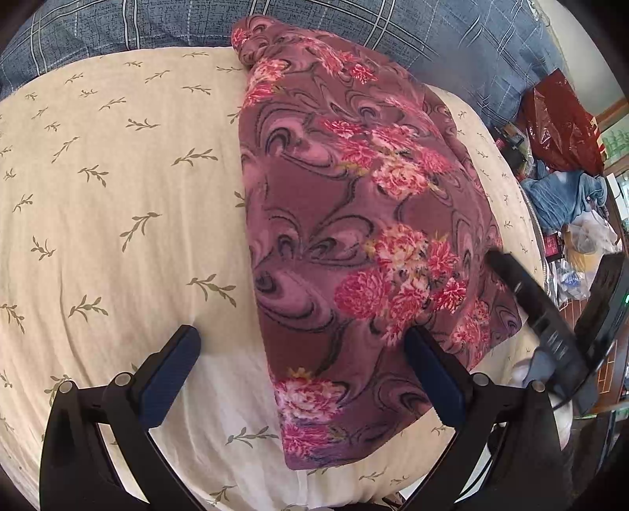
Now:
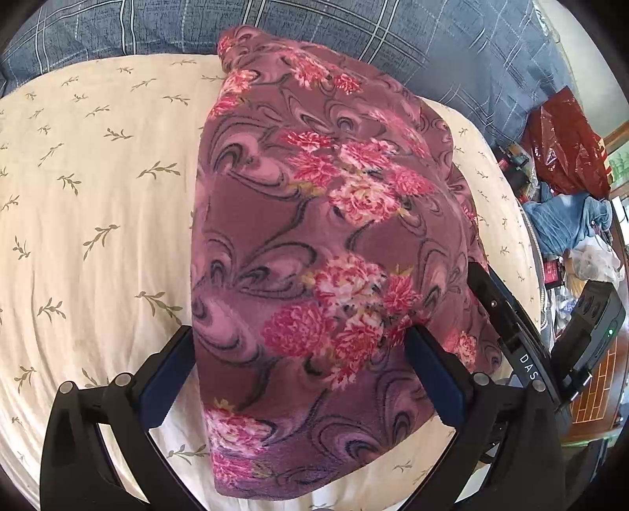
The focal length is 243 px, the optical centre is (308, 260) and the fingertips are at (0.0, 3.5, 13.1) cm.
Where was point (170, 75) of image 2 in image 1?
[183, 67]
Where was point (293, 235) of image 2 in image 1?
[350, 209]
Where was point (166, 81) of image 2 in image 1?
[181, 72]
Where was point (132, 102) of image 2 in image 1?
[149, 93]
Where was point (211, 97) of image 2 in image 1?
[232, 87]
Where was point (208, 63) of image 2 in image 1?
[221, 55]
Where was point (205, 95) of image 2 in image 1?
[225, 85]
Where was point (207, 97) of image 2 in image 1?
[228, 86]
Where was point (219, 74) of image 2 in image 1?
[235, 65]
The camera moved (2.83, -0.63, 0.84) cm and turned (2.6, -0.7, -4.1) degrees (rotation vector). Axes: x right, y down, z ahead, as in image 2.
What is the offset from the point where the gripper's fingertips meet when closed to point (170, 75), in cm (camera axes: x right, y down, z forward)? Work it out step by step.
In image 1: (183, 67)
Lens distortion: too large to triangulate
Estimated depth ≈ 14.6 cm
Right of the camera ≈ -12.7 cm
Down from the camera ≈ -17.0 cm
Offset = (right, down, depth) - fingertips = (-12.7, -17.0, 14.6) - (0.0, 3.5, 13.1) = (-12.7, -20.5, 1.5) cm
Between the fingers? no
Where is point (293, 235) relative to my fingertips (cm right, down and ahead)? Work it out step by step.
In image 1: (350, 209)
Lens distortion: small
With the camera's turn undone = (350, 209) rotated by (-2.6, 0.7, 4.1) degrees = (356, 224)
Disparity in x = 356 - 293 = 63 px
Pixels from centre = 356 - 308 = 48 px
Depth = (focal length × move right - pixels from centre × move ahead) / disparity = (243 × 2.83 - 48 × 0.84) / 63 = (687.69 - 40.32) / 63 = 647.37 / 63 = 10.3 cm
Right of the camera = (x - centre x) × depth / focal length = (293 - 308) × 10.3 / 243 = -0.6 cm
Down from the camera = (y - centre y) × depth / focal length = (235 - 260) × 10.3 / 243 = -1.1 cm
Offset = (right, down, depth) - fingertips = (-0.6, -1.1, 10.3) - (0.0, 3.5, 13.1) = (-0.6, -4.6, -2.8) cm
Between the fingers? no
